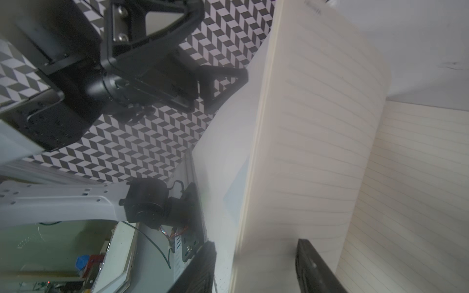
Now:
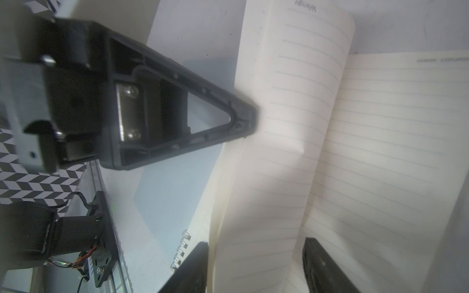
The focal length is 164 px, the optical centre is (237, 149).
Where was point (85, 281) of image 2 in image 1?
[172, 252]
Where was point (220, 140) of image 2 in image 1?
moved
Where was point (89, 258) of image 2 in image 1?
[180, 235]
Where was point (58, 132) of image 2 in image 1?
moved
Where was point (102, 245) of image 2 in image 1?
[192, 228]
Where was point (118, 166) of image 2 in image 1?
moved
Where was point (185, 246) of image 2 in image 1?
hidden
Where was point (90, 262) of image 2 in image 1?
[178, 238]
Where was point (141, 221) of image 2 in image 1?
[229, 218]
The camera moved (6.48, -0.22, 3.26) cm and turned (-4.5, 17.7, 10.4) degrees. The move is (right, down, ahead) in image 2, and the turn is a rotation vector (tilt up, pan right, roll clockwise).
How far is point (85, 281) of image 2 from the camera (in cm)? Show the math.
In image 1: (172, 252)
Lens distortion: small, but non-square pixels can throw off triangulation
Estimated depth ≈ 30.9 cm
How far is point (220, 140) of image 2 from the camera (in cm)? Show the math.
In image 1: it moved, so can't triangulate
Estimated depth ≈ 10.0 cm
